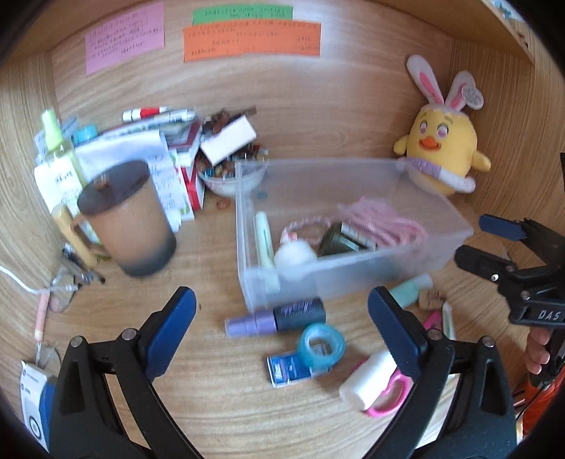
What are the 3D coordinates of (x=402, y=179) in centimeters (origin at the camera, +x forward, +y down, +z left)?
(29.8, -7.9, -18.9)

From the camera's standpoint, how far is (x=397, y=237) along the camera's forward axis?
21.0 cm

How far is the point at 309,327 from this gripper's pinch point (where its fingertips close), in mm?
65

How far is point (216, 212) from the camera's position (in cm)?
30.3

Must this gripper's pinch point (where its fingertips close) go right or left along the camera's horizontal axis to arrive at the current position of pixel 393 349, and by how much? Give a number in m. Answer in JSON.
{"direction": "right", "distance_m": 0.047}

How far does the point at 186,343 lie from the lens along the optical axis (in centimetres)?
16.9

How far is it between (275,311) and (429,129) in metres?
0.380

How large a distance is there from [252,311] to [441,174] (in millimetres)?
337

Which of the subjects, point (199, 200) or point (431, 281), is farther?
point (199, 200)

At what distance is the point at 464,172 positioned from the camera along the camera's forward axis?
270 mm

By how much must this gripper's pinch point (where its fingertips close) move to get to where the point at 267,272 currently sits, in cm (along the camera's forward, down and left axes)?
(1.4, -0.6, 1.0)

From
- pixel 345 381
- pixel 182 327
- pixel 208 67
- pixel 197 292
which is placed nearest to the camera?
pixel 182 327

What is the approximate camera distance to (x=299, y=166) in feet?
0.867

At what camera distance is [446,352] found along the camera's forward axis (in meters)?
0.050

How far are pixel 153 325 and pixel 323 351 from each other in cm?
14.4

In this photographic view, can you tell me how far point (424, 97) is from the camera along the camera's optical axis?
32.3 centimetres

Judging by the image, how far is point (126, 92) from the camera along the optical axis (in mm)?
221

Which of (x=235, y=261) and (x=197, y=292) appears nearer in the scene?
(x=197, y=292)

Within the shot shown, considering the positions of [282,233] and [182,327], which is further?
[282,233]

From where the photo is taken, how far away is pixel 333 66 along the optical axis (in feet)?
0.900

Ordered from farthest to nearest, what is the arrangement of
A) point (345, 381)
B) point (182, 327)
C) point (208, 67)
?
point (208, 67) → point (345, 381) → point (182, 327)

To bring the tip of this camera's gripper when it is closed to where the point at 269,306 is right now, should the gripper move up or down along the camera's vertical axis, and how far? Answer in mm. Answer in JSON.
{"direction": "down", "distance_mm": 35}

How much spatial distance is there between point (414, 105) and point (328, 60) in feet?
0.702

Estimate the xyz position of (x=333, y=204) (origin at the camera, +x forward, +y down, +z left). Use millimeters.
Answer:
(312, -36, -74)

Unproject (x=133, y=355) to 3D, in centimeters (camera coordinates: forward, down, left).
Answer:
(5.2, 4.3, 5.1)

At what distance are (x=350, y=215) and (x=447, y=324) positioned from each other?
176mm

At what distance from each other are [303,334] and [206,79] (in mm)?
347
